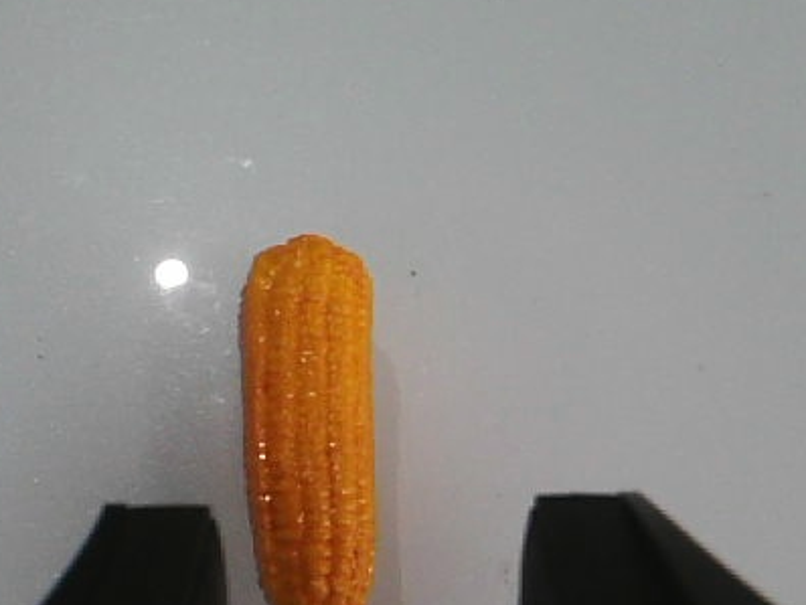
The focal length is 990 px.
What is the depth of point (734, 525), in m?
0.332
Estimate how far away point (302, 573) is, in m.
0.290
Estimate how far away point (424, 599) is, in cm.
32.1
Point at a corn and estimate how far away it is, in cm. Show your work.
Pixel: (306, 300)
Edge pixels: (246, 448), (373, 446)
Apparent size = sqrt((373 - 246)**2 + (448 - 446)**2) = 127 px
True size ~ 4.0 cm
Depth = focal length * true size / apparent size = 990 * 4.0 / 127 = 31.2 cm
